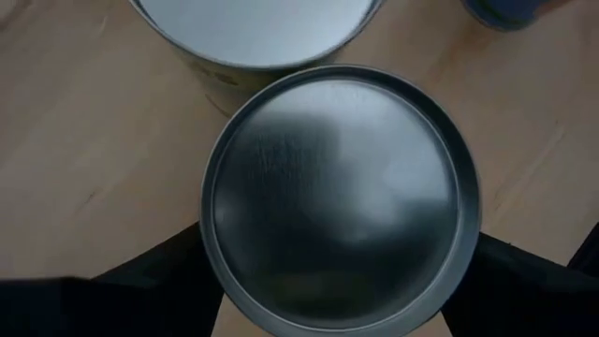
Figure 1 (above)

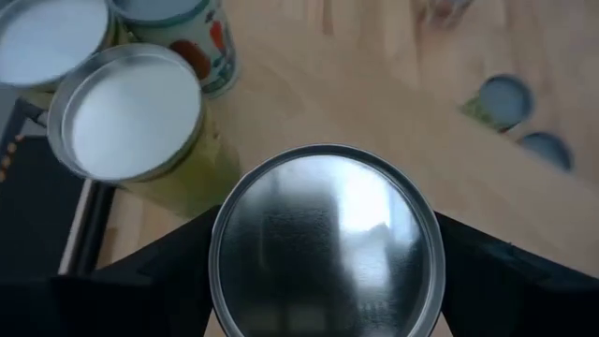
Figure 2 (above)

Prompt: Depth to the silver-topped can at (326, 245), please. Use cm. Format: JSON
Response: {"answer_cm": 8.3}

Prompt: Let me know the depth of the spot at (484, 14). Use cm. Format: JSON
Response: {"answer_cm": 45.4}

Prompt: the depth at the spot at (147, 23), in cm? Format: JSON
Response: {"answer_cm": 16.8}

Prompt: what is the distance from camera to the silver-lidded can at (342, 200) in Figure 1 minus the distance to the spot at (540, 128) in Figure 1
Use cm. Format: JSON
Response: {"answer_cm": -12.6}

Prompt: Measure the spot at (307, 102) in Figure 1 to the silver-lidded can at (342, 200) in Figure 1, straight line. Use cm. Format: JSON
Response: {"answer_cm": 2.5}

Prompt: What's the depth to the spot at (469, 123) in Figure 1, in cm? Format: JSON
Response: {"answer_cm": 19.0}

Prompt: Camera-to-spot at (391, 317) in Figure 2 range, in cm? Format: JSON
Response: {"answer_cm": 7.7}

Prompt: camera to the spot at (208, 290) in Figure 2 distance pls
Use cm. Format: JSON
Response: {"answer_cm": 8.3}

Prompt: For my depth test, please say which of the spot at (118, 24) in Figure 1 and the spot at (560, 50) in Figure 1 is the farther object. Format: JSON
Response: {"answer": "spot at (560, 50) in Figure 1"}

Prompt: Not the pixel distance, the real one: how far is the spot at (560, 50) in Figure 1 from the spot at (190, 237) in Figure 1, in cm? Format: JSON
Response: {"answer_cm": 25.4}

